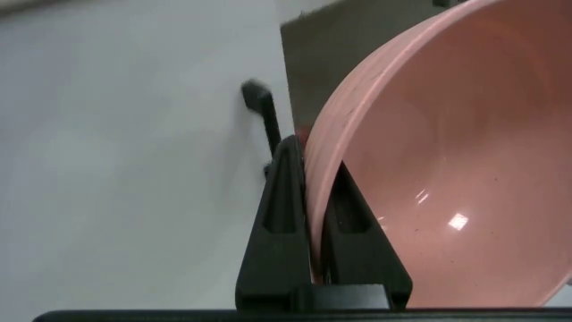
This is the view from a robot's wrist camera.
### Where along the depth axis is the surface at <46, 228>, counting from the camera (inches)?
6.3 in

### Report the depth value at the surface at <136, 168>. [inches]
7.2 in

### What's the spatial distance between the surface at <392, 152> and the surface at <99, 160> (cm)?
16.4 cm

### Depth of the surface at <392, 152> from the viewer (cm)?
15.9 cm

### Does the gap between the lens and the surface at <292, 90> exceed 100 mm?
yes

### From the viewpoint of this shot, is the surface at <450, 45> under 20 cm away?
yes

